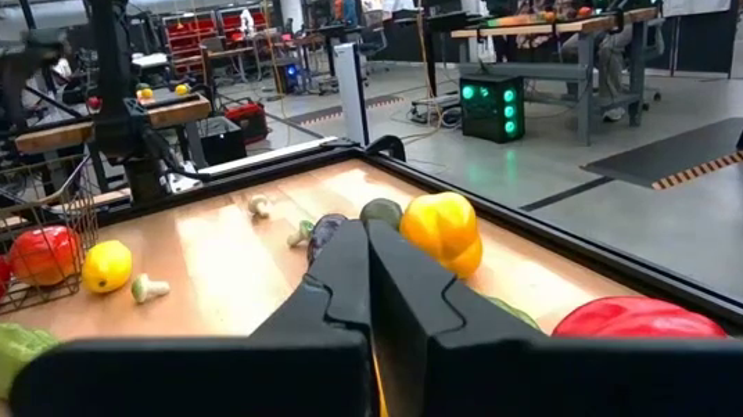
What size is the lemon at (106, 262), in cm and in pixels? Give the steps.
Actual size: about 5.5 cm
Edge pixels: (106, 241), (106, 291)
Size in the image = 291 - 241 = 50 px
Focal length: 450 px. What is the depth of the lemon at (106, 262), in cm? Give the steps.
Depth = focal length * actual size / size in the image = 450 * 5.5 / 50 = 49.5 cm
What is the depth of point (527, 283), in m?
0.405
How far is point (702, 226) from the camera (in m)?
2.098
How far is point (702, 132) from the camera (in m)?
3.156
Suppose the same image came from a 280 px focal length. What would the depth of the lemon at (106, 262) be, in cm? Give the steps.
Depth = focal length * actual size / size in the image = 280 * 5.5 / 50 = 30.8 cm
